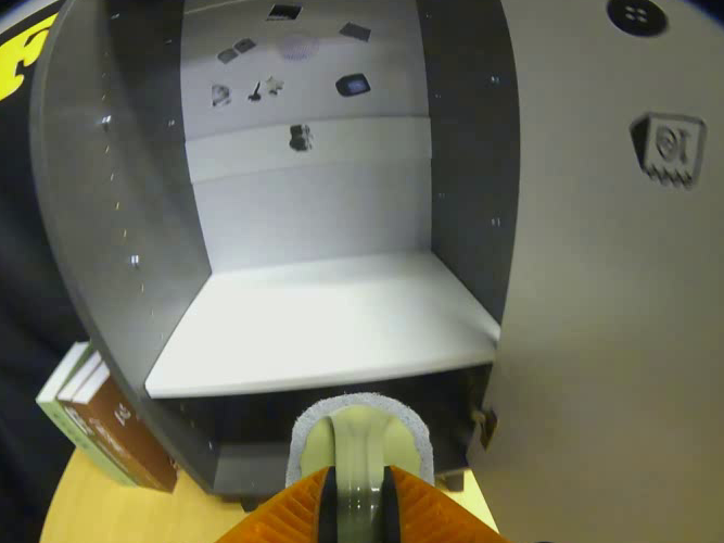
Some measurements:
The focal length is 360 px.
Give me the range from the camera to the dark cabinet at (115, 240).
Roughly 266 millimetres from the viewpoint.

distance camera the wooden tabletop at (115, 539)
It's roughly 277 millimetres from the lens.

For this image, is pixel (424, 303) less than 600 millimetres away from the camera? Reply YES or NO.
YES.

